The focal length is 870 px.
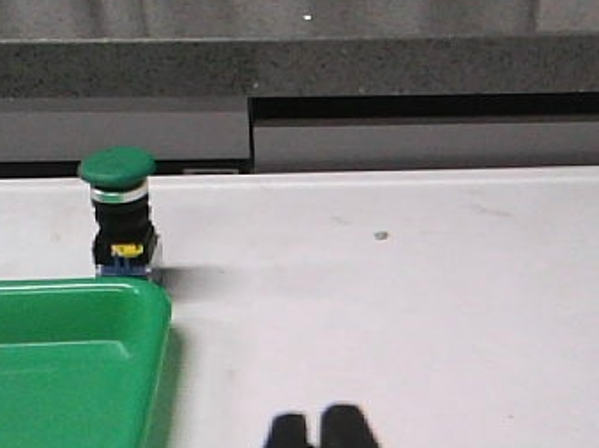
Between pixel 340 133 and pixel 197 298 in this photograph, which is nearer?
pixel 197 298

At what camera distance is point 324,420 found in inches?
4.16

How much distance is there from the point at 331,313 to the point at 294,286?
0.032 meters

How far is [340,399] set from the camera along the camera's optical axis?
1.278ft

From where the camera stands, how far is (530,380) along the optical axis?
39.9 cm

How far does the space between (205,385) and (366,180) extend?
231mm

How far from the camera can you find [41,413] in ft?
1.256

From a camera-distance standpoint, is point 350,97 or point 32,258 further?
point 350,97

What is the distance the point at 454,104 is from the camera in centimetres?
60.0

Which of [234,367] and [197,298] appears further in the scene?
[197,298]

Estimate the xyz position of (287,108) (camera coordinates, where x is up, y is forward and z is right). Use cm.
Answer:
(7.9, 59.5, -0.8)

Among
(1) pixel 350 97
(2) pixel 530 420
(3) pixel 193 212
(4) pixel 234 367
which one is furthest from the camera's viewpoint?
(1) pixel 350 97

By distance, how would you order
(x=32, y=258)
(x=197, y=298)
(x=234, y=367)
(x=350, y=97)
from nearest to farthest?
(x=234, y=367) → (x=197, y=298) → (x=32, y=258) → (x=350, y=97)

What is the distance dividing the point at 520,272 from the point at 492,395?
11.1 centimetres

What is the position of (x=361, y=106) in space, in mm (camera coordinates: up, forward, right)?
(81, 598, 43)

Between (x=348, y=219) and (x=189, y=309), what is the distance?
0.131m

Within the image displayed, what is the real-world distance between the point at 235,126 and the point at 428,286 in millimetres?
196

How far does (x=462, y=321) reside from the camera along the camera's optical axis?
1.445ft

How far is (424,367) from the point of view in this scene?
1.342ft

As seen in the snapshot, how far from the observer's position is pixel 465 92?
1.866 ft

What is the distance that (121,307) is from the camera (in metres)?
0.426

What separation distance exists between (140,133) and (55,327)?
0.204 meters

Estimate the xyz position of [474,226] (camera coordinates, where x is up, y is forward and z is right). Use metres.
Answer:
(-0.002, 0.529, 0.107)
